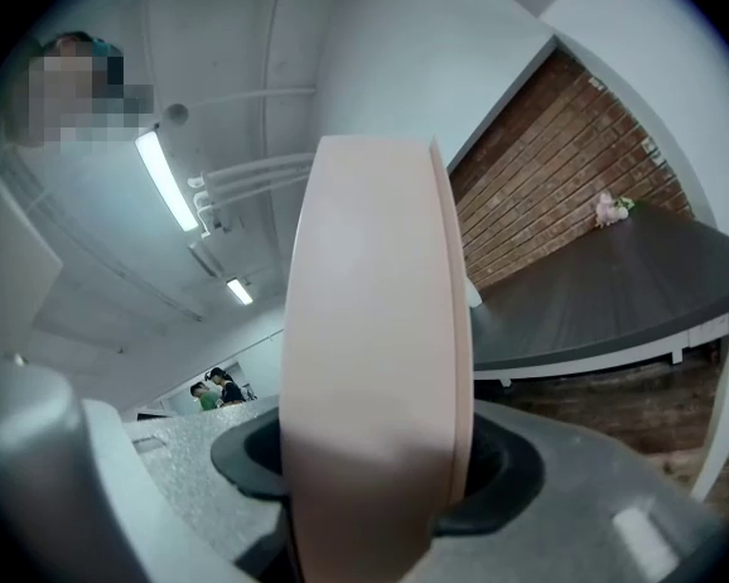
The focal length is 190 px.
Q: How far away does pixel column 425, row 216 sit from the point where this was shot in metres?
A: 0.092
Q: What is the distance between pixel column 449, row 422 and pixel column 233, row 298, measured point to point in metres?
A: 5.302
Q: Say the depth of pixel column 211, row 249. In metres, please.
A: 2.142
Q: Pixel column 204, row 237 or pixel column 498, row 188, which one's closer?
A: pixel column 498, row 188
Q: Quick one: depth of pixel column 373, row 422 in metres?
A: 0.064
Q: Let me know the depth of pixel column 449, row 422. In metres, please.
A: 0.063
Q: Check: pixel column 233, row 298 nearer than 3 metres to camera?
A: no
